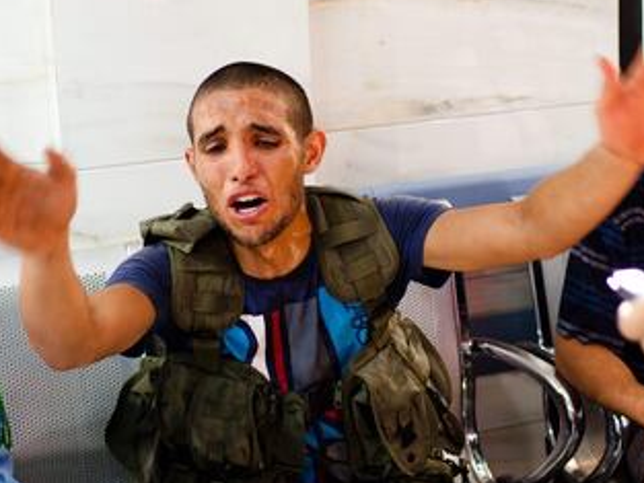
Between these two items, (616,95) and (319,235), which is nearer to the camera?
(616,95)

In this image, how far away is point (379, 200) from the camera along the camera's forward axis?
319 centimetres

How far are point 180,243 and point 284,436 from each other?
441 millimetres

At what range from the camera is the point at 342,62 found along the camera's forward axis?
419cm

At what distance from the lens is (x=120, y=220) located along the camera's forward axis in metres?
3.92

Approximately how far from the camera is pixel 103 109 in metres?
3.80

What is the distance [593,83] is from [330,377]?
6.07 feet

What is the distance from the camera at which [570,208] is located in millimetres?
2764

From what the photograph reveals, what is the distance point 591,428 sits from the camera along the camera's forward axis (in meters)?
3.72

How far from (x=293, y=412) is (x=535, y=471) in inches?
25.5

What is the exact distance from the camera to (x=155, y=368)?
10.2 ft

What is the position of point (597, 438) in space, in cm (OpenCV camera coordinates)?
(68, 48, 367)

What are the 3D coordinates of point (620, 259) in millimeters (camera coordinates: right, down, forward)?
(684, 42, 3411)

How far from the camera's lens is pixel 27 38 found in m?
3.86

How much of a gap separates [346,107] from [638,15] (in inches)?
40.4

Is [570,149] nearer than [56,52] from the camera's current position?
No

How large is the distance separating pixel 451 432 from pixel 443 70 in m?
1.48

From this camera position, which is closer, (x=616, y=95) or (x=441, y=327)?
(x=616, y=95)

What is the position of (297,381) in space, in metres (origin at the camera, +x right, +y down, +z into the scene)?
(-0.05, 0.28, 3.05)

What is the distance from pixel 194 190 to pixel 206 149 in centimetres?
96

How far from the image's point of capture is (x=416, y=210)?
3.15m

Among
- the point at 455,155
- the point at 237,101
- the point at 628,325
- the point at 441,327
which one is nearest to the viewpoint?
the point at 628,325

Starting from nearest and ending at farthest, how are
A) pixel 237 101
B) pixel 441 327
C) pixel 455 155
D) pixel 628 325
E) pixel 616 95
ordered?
pixel 628 325, pixel 616 95, pixel 237 101, pixel 441 327, pixel 455 155
